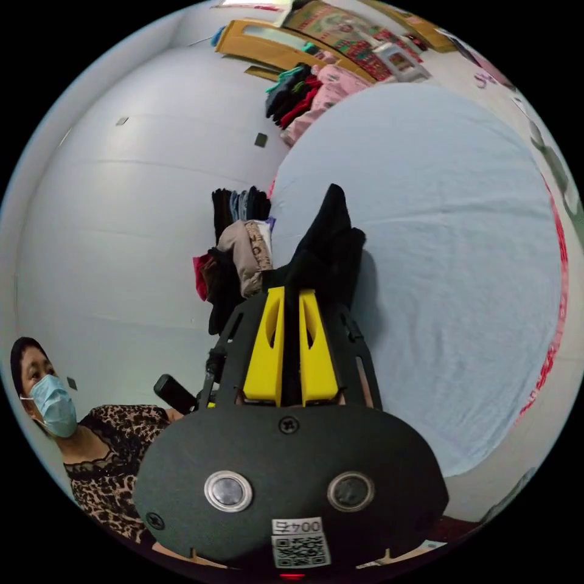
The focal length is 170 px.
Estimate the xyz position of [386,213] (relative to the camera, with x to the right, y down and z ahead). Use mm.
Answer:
(189, -166, 281)

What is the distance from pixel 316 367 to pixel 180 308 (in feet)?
4.121

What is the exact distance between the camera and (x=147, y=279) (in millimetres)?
905

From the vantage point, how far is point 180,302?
1.044 m

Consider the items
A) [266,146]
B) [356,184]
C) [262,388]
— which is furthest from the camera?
[266,146]

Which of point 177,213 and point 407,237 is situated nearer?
point 407,237

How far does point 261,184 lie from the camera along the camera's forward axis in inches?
48.97

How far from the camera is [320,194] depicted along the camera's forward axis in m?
0.486

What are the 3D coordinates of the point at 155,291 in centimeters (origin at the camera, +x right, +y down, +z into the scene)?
(-93.2, -4.2, 94.3)

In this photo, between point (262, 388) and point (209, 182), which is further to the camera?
point (209, 182)

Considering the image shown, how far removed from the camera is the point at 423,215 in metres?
0.214

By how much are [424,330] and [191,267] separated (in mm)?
1269

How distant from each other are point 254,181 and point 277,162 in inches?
13.64

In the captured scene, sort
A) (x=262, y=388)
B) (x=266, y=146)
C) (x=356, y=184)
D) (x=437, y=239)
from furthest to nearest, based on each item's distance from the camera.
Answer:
1. (x=266, y=146)
2. (x=356, y=184)
3. (x=437, y=239)
4. (x=262, y=388)

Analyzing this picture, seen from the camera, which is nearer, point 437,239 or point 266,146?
point 437,239

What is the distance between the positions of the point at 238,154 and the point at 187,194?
0.574m

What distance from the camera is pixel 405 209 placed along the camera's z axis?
0.245 metres

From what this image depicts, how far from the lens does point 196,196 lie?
3.306 ft

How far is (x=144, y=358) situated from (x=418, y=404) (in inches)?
58.25

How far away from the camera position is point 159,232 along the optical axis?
0.912 meters

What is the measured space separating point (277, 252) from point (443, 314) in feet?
2.119

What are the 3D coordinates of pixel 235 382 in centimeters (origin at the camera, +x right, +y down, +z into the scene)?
(-2.3, 3.5, 6.2)

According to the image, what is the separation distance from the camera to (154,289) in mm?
940
